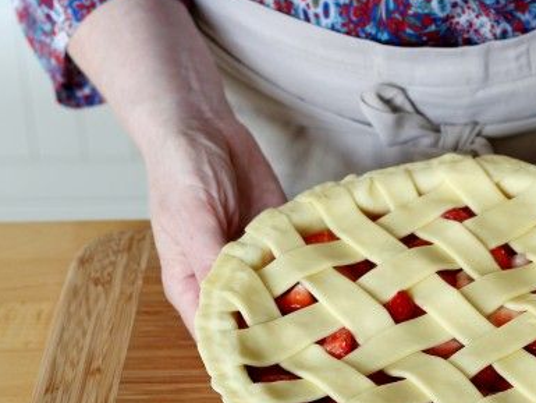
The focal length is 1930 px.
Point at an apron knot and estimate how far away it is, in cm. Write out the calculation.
Pixel: (416, 124)
Opposite edges: (361, 102), (490, 152)
Span in the image = sqrt((490 - 361)^2 + (152 - 102)^2) = 138 px
Actual span ≈ 8.6 cm
Depth = focal length * actual span / span in the image = 1930 * 8.6 / 138 = 120.3 cm
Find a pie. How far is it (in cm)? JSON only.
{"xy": [451, 322], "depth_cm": 103.1}
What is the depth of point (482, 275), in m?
1.062
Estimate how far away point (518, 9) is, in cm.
116.5
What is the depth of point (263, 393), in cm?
99.6
